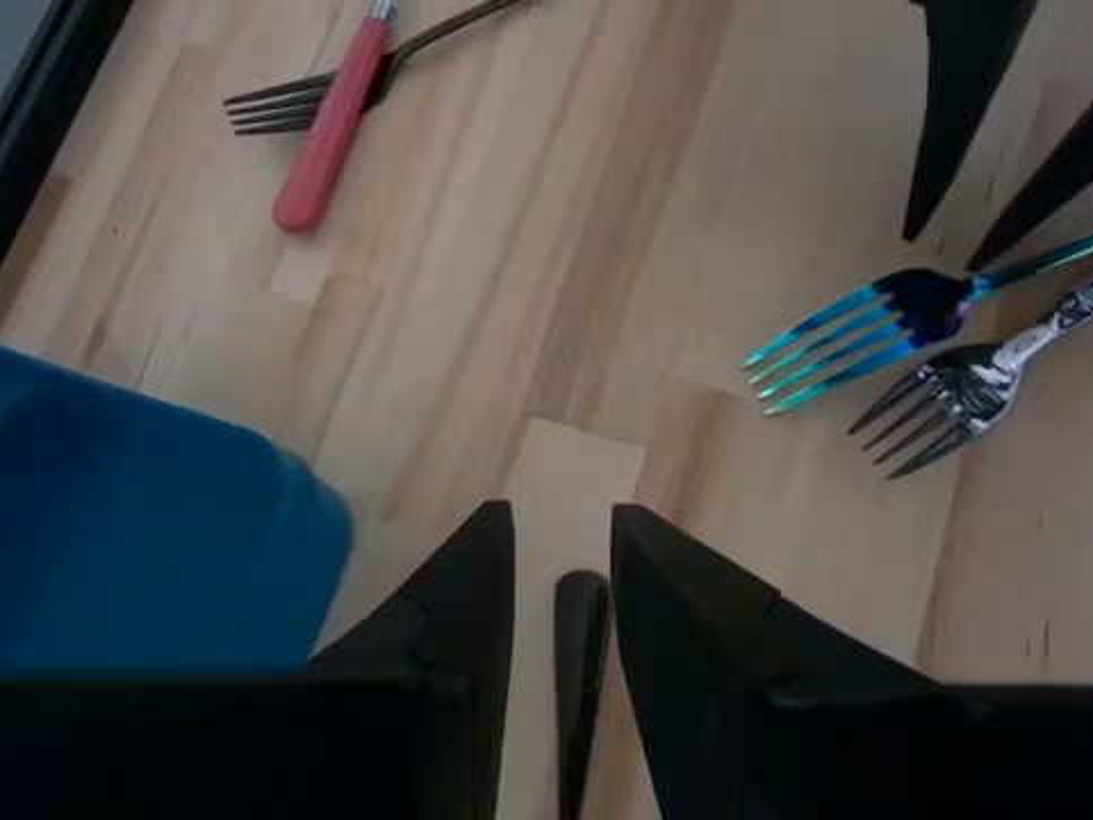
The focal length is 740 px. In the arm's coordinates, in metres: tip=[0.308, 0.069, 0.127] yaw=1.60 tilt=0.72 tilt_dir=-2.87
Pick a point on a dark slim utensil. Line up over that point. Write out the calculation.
Dark slim utensil: pixel (581, 661)
Spot straight below the gripper: (633, 616)
Offset right in the image ~ -0.017 m
Offset up in the image ~ -0.013 m
Image right, in the arm's axes = (cos(yaw), sin(yaw)) = (cos(1.60), sin(1.60)) = (-0.029, 1.000)
Image up, in the arm's axes = (-sin(yaw), cos(yaw)) = (-1.000, -0.029)
Move = offset right * image right + offset up * image up = -0.017 * (-0.029, 1.000) + (-0.013) * (-1.000, -0.029) = (0.013, -0.017) m
Goal = tip + move = (0.308, 0.069) + (0.013, -0.017) = (0.321, 0.052) m
Length of the move = sqrt(0.013**2 + (-0.017)**2) = 0.021 m
Lined up before moving (within 0.02 m)? 0.021 >= 0.02, so no
